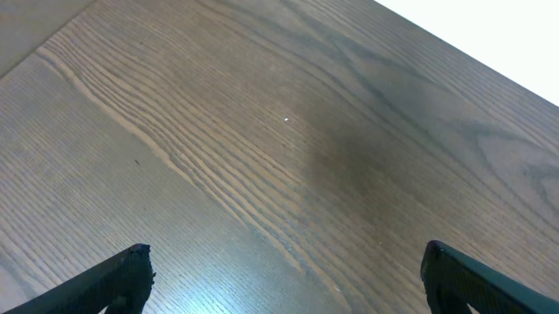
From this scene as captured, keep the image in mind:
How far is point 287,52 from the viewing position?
0.374m

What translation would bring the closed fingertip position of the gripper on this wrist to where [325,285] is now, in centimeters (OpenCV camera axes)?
(4.7, 10.1, 20.1)

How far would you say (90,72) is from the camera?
36.6 cm

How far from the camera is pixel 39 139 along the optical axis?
0.341 metres

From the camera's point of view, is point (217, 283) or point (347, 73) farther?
point (347, 73)

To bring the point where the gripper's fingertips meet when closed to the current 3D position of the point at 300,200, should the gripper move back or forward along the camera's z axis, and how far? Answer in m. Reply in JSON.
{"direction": "forward", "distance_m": 0.226}

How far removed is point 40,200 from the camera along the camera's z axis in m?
0.320

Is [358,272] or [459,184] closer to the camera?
[358,272]

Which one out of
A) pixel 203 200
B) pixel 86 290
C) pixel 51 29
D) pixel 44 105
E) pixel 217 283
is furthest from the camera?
pixel 51 29

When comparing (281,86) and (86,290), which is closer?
(86,290)

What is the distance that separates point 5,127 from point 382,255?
1.546 ft

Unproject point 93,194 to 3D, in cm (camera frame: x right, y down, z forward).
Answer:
(-21.5, 4.2, 32.3)

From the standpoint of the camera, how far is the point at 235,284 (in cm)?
29.7

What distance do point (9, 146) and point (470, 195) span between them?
54.8 centimetres

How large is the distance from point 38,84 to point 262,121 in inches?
11.60

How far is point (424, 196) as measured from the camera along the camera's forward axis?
1.058ft

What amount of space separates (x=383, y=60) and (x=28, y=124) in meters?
0.455

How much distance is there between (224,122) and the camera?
34.7 centimetres

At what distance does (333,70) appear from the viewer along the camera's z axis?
0.367m

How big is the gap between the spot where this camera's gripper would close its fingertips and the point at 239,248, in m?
0.226

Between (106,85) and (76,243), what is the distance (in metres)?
0.196

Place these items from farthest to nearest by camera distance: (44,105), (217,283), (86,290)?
(44,105), (217,283), (86,290)

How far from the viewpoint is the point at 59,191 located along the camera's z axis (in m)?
0.323

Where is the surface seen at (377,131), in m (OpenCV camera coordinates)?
(0.117, -0.032, 0.344)

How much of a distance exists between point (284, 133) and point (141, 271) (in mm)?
266

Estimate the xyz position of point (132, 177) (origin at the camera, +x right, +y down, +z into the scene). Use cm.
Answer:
(-17.3, 2.3, 32.8)

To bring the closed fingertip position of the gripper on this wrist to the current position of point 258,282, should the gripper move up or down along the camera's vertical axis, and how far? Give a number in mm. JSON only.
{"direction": "down", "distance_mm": 98}
